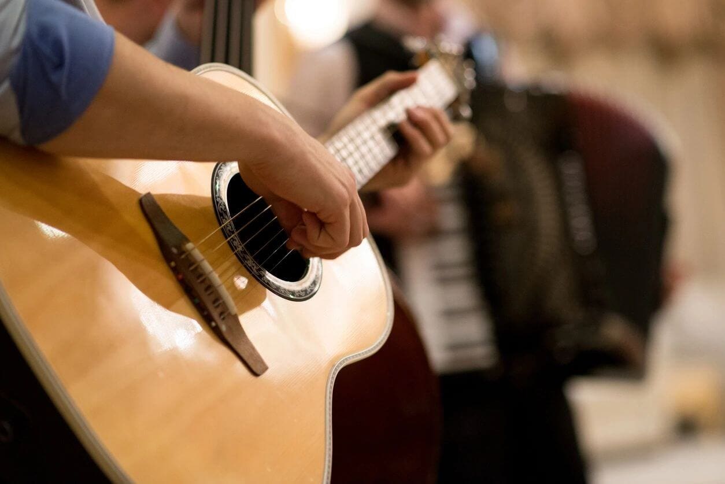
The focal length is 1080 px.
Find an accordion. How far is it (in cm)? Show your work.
Position in the image: (565, 227)
Edge pixels: (543, 88), (587, 373)
Size in the image = sqrt((587 - 543)**2 + (373 - 88)**2) = 288 px
Actual size ~ 43.9 cm
Depth = focal length * actual size / size in the image = 1080 * 43.9 / 288 = 164.6 cm
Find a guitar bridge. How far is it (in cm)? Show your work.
Position in the image: (202, 284)
Edge pixels: (142, 196), (259, 374)
Size in the image = sqrt((259 - 142)**2 + (374 - 196)**2) = 213 px
Actual size ~ 16.0 cm
Depth = focal length * actual size / size in the image = 1080 * 16.0 / 213 = 81.1 cm
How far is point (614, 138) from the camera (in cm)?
170.5
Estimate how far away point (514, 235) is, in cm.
160.8
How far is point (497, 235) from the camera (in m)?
1.60
